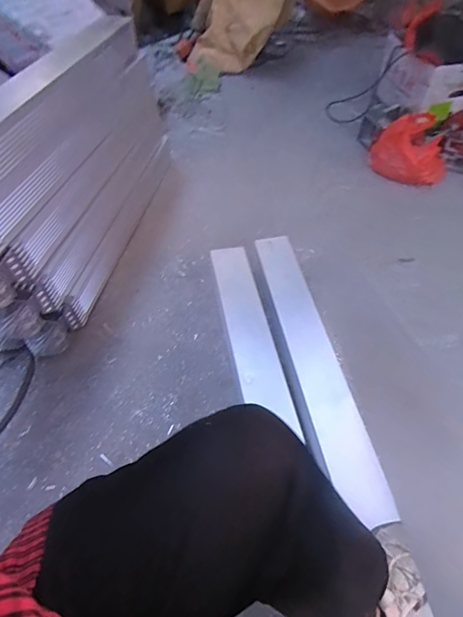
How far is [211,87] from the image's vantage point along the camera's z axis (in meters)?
1.832

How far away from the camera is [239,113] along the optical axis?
1.801m

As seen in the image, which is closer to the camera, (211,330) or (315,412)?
(315,412)

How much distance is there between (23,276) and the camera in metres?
0.855

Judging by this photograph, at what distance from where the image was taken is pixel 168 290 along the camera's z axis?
113.3 centimetres

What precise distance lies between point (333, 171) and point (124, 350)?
1051 millimetres

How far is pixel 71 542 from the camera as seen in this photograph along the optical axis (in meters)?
0.341

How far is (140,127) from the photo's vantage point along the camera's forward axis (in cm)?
124.8

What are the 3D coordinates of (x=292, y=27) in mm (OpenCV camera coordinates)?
(377, -1729, 2367)

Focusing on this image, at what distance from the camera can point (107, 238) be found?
3.702ft

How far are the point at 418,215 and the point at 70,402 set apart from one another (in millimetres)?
1263

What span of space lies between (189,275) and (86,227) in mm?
317

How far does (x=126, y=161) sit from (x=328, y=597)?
1.185 metres

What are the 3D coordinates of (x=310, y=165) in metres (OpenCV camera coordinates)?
(0.311, -0.566, 1.522)

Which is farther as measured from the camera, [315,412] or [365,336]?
[365,336]

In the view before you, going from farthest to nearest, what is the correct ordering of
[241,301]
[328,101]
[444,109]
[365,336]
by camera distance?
[328,101] > [444,109] > [365,336] > [241,301]

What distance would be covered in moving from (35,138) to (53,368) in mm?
532

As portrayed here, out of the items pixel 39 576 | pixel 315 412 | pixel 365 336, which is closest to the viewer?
pixel 39 576

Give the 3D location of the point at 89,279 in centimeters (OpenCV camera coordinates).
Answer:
(-38.8, -7.9, 105.2)

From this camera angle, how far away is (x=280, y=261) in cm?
106.6

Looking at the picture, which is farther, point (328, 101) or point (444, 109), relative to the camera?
point (328, 101)

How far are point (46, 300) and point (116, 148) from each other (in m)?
0.519

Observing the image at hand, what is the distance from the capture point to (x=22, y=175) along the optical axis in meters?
0.804
